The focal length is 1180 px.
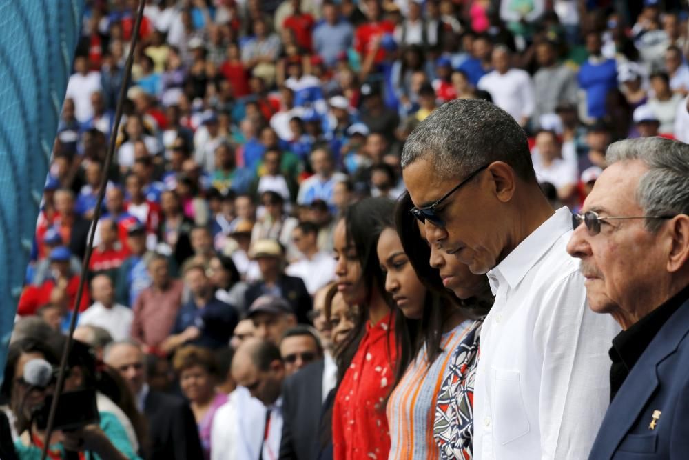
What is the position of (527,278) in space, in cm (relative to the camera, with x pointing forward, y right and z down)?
(273, 42, 11)

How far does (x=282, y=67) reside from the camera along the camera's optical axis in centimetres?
1911

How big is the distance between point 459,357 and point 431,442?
0.31 m

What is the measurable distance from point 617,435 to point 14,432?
163 inches

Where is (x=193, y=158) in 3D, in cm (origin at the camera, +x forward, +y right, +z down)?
(1756, -226, -107)

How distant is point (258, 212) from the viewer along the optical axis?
14.4m

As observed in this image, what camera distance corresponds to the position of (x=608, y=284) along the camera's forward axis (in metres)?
2.34

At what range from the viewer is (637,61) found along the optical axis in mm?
15086

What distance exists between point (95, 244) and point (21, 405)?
385 inches

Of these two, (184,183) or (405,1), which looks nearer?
(184,183)

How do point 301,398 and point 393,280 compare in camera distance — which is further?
point 301,398

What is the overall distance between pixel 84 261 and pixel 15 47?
1.72 ft

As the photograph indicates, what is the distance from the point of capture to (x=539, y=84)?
14.8m

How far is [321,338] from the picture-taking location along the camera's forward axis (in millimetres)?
7508

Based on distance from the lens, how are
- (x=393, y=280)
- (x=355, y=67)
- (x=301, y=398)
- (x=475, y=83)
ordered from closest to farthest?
(x=393, y=280), (x=301, y=398), (x=475, y=83), (x=355, y=67)

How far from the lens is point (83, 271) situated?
2.44 meters

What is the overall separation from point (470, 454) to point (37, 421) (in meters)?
2.11

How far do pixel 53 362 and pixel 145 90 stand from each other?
628 inches

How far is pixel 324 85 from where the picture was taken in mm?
17891

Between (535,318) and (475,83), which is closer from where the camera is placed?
(535,318)

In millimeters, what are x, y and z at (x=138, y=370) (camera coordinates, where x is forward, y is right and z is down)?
(7570, -1326, 904)

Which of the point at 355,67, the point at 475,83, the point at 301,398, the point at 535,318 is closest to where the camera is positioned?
the point at 535,318

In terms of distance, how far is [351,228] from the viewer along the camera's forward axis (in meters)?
4.15
